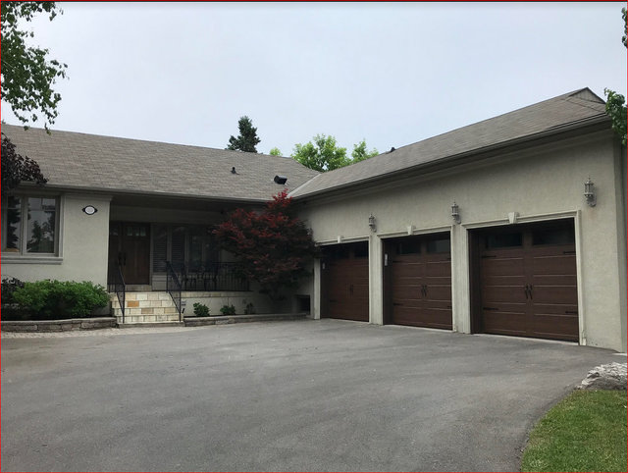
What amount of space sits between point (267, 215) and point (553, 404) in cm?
1261

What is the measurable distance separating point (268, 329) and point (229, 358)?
16.0 ft

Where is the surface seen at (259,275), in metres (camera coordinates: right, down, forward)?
(-1.81, 1.28, 16.70)

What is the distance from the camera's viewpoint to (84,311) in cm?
1391

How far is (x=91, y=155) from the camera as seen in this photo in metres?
18.0

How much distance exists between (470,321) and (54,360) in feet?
28.4

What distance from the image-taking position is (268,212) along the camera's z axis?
17.5 m

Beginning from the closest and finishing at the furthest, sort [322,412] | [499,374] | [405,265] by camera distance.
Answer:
1. [322,412]
2. [499,374]
3. [405,265]

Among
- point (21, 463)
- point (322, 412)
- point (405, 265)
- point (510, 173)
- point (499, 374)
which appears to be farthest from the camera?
point (405, 265)

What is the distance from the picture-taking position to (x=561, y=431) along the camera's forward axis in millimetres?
4723

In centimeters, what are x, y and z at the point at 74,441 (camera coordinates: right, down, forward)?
(-231, 197, 486)

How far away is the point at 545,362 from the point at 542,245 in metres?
3.36

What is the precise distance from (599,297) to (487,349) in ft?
7.33

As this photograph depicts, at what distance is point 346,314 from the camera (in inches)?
638

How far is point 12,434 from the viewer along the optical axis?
16.7 feet

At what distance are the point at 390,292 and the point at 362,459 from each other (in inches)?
403

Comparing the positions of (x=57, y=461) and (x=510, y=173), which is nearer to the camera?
(x=57, y=461)

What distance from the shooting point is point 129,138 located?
21.3m

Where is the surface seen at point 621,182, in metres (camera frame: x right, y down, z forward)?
(5.56, -0.98, 9.10)

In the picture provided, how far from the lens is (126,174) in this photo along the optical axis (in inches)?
668

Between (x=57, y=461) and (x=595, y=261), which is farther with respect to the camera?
(x=595, y=261)

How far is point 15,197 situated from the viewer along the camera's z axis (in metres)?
14.9

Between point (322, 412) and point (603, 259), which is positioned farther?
point (603, 259)
